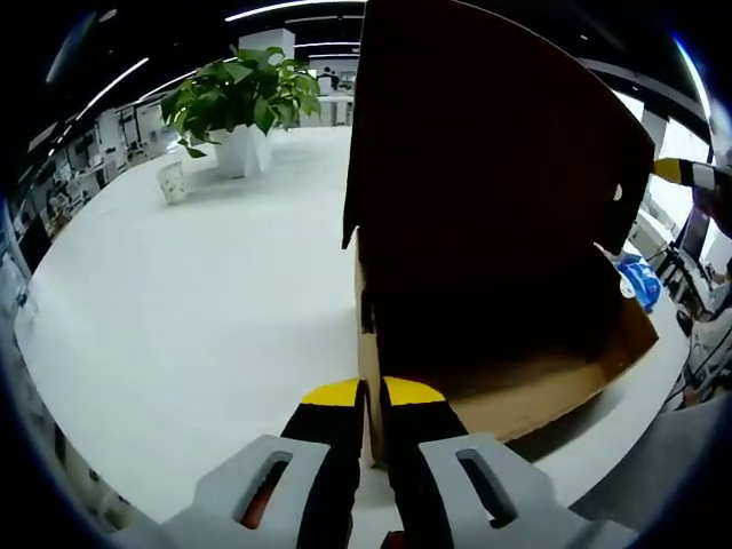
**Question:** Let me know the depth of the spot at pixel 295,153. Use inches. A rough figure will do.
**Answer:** The distance from the camera to the spot at pixel 295,153 is 23 in.

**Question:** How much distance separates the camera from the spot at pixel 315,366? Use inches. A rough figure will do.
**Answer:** The spot at pixel 315,366 sits 7 in from the camera.

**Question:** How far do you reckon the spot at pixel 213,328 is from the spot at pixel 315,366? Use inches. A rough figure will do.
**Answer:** Measured in 3D, the distance from the spot at pixel 213,328 to the spot at pixel 315,366 is 5 in.

